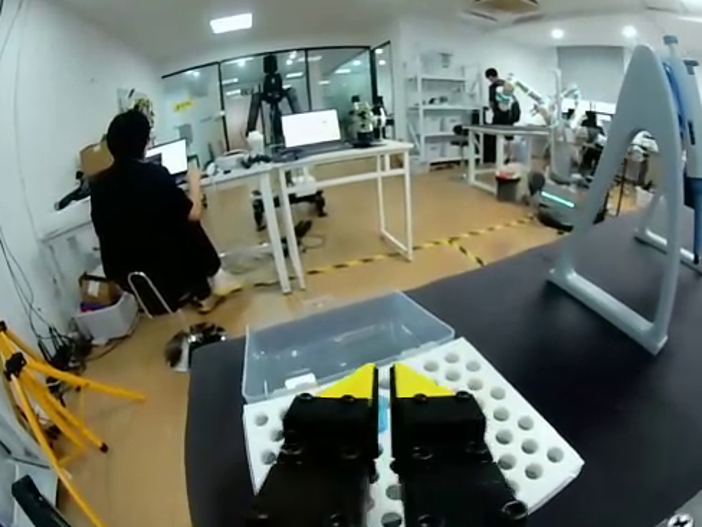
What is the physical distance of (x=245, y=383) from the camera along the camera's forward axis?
0.16m

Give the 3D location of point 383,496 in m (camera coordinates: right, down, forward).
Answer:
(0.010, 0.090, 0.092)

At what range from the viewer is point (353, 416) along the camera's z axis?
8.0cm

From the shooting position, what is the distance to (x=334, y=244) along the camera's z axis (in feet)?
7.70

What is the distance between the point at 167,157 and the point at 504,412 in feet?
6.18

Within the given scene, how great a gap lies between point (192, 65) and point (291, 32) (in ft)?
6.14

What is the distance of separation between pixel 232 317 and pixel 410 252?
1.17 metres

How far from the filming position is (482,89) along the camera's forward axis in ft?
13.87

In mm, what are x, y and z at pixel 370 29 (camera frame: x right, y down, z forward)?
(241, -4291, 4414)

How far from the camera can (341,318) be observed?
0.25m

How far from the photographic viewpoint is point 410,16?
11.499 feet

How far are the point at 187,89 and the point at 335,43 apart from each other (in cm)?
284.7

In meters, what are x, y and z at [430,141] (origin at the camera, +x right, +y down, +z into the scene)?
(1.185, -1.843, 4.256)

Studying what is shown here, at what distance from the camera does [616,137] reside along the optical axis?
17.9 cm

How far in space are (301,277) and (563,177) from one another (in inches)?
98.44

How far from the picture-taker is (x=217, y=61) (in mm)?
4174

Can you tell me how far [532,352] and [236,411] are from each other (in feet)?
0.82

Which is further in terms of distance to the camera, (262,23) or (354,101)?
(262,23)

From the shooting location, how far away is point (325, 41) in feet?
14.87

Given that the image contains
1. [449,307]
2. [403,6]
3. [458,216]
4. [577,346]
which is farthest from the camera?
[403,6]

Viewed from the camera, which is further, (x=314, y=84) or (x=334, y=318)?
(x=314, y=84)

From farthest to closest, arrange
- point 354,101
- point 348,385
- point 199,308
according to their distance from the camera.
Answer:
point 354,101, point 199,308, point 348,385

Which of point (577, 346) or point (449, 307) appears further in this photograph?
point (449, 307)
